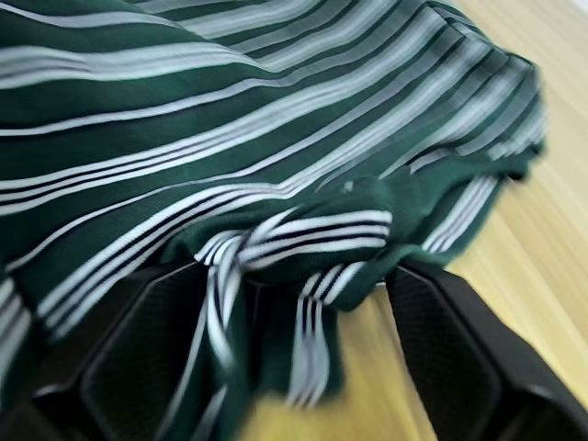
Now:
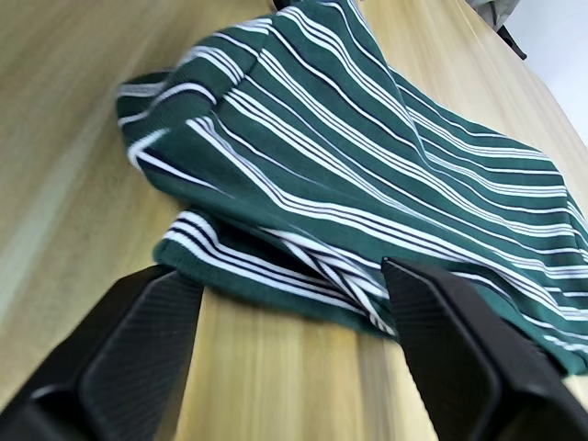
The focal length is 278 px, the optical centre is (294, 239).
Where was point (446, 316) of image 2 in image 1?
on the gripper
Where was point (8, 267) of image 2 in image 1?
out of view
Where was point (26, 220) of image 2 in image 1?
out of view
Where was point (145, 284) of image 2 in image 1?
on the gripper
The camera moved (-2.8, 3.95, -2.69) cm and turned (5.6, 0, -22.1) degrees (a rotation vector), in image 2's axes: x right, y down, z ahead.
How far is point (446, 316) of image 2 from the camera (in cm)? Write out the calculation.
Same point in image 1: it moves with the camera, so can't triangulate
Depth by eye ≈ 6.2 cm
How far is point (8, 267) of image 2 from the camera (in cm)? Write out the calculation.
Same point in image 1: out of view, so can't triangulate
Depth by eye ≈ 7.2 cm
